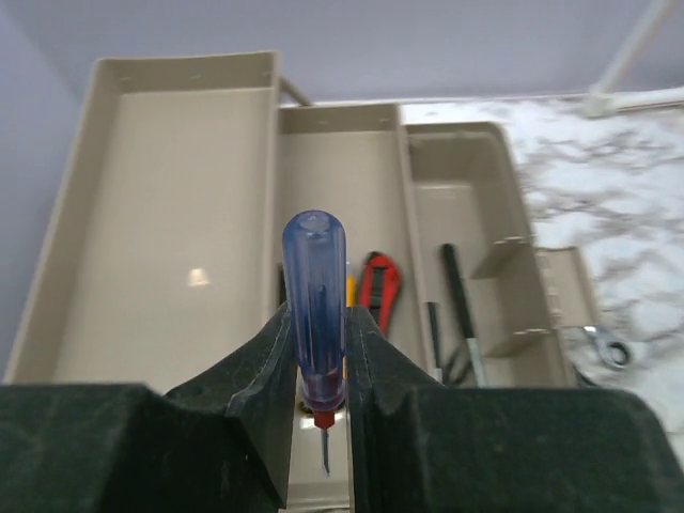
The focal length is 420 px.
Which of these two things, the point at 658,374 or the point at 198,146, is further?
the point at 658,374

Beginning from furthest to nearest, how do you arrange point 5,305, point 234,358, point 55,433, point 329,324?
1. point 5,305
2. point 329,324
3. point 234,358
4. point 55,433

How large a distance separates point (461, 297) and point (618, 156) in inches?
14.04

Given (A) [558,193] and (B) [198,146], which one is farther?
(A) [558,193]

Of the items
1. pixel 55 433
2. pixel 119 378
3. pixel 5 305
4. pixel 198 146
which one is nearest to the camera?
pixel 55 433

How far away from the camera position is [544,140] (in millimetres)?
638

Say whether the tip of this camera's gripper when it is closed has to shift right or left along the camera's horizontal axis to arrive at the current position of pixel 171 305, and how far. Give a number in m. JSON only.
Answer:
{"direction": "left", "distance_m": 0.129}

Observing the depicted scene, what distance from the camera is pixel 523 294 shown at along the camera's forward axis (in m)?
0.461

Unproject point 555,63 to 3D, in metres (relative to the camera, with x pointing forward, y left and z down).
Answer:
(0.629, -0.320, -0.301)

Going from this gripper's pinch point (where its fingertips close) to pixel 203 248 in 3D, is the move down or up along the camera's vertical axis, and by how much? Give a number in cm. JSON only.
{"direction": "up", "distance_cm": 3.0}

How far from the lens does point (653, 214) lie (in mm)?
579

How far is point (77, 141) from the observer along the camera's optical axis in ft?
1.126

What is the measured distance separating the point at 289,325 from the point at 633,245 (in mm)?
600

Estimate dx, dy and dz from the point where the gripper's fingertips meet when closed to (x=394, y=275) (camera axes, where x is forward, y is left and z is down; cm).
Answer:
(24.0, -5.3, -0.6)

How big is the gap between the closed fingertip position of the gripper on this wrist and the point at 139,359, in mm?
222

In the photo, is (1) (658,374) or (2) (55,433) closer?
(2) (55,433)

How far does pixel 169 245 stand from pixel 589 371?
1.572ft

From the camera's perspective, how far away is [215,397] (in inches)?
2.80

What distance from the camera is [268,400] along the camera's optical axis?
7.5cm

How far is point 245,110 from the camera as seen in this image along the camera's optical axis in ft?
1.335

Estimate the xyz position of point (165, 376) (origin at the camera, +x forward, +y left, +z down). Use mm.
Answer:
(302, 131, 84)

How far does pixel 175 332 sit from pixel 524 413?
1.049 ft

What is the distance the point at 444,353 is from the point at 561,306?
13.9 centimetres

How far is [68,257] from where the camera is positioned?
0.322m

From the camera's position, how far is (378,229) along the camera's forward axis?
42.3 centimetres

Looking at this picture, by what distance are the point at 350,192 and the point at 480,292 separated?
21.7 centimetres

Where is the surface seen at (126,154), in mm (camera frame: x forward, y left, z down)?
(389, 204, -100)
